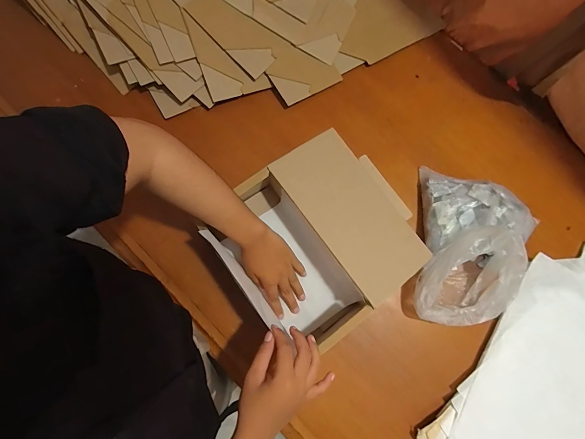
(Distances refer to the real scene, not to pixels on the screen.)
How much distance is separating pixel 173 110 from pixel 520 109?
0.710m

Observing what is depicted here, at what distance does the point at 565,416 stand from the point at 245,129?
2.445 feet

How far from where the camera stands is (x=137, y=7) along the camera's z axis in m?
0.545

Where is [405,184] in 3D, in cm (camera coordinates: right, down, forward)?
(21.6, -6.7, 57.8)

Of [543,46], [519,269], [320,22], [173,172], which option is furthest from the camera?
[320,22]

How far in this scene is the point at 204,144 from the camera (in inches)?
23.49

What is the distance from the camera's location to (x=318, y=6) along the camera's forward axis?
60.2 centimetres

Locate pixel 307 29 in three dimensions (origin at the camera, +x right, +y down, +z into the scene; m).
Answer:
(0.030, -0.373, 0.596)

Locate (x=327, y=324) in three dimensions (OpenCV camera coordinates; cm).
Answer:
(5.9, 17.7, 50.9)

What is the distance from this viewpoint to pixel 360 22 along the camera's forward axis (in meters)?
0.620

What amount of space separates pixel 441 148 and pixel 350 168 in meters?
0.224

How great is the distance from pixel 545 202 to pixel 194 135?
69.6 centimetres

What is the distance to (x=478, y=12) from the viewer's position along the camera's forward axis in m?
0.564

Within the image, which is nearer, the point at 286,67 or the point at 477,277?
the point at 477,277

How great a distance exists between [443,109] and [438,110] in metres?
0.011

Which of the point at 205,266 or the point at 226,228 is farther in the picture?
the point at 205,266

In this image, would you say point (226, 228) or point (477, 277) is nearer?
point (226, 228)

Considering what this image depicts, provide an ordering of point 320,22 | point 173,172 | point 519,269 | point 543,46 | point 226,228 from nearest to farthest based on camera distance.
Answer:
point 173,172
point 226,228
point 519,269
point 543,46
point 320,22

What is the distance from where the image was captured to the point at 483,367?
50.6 cm

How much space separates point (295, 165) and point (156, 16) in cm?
37.8

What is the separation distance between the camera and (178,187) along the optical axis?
33.8cm

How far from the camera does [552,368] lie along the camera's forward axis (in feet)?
1.692

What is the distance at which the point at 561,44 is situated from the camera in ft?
1.576
